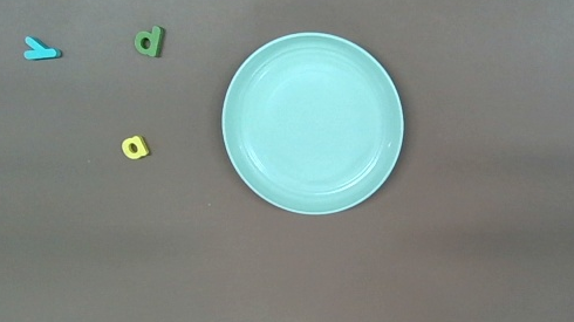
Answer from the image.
Say the depth of the green plate. I need it in meters. Digits only. 0.517
how wide would u say the green plate is
I need it in meters. Digits only. 0.198
